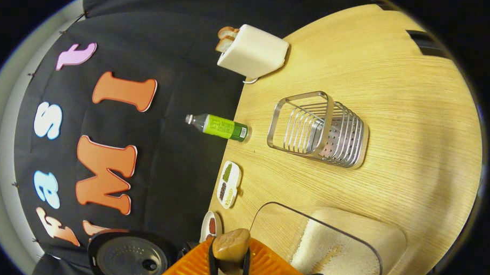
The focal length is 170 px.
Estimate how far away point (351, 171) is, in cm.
19.2
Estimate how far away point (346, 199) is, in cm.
19.1
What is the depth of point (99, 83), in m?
0.539
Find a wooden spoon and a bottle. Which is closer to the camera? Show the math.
Wooden spoon: pixel (231, 246), depth ≈ 10.4 cm
Bottle: pixel (219, 126), depth ≈ 48.6 cm
Comparison: 10.4 < 48.6
Closer to the camera: wooden spoon
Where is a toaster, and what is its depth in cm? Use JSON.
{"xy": [253, 52], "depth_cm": 34.7}
